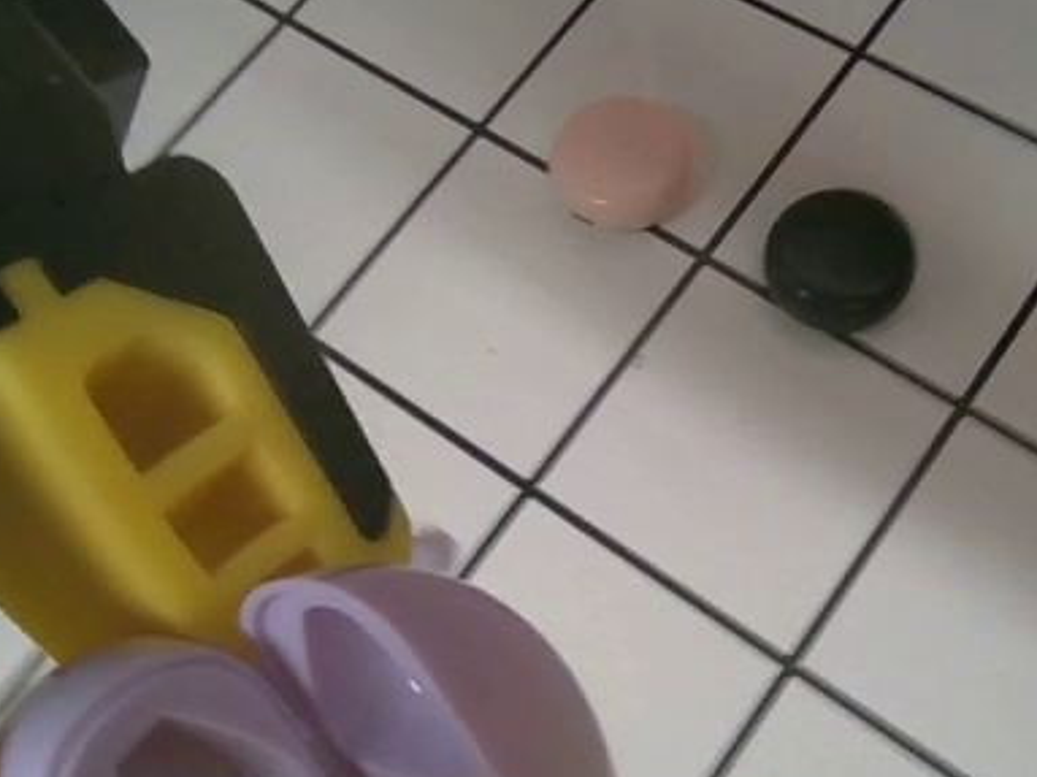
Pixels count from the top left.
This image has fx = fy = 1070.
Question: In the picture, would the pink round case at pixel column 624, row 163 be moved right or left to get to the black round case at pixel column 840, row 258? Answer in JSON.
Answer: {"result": "right"}

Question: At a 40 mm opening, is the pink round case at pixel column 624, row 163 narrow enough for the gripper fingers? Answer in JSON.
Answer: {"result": false}

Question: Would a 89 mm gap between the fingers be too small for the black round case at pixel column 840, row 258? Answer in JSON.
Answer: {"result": false}

